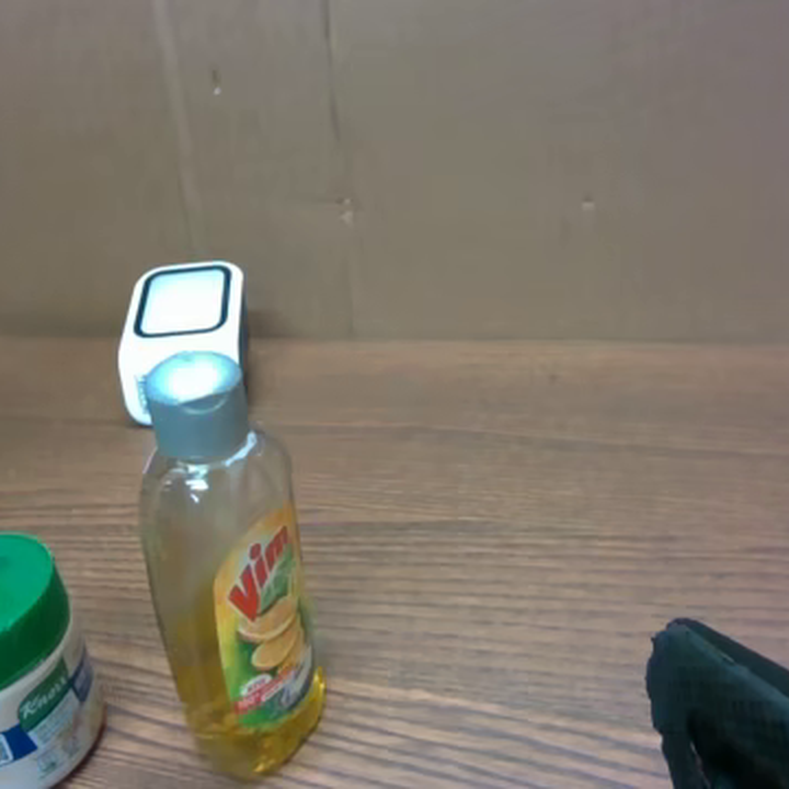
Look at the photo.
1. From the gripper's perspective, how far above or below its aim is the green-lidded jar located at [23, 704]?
Down: 0.135m
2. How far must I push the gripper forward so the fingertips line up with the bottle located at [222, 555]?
0.113m
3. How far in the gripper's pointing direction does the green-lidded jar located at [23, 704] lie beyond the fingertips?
0.110m
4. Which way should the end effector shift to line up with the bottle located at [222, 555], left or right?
Left
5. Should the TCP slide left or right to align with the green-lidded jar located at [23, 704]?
Left
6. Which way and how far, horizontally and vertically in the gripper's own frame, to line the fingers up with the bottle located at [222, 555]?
Left: 0.029m, down: 0.071m
